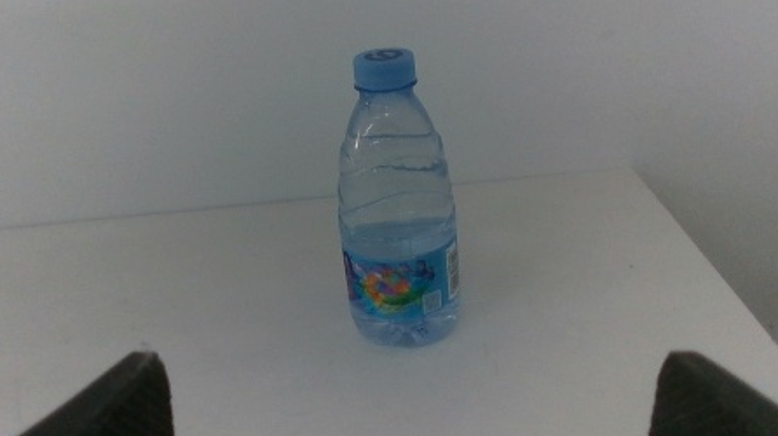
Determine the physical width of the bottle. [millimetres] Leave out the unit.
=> 60
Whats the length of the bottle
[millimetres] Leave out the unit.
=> 165
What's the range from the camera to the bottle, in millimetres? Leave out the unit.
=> 409
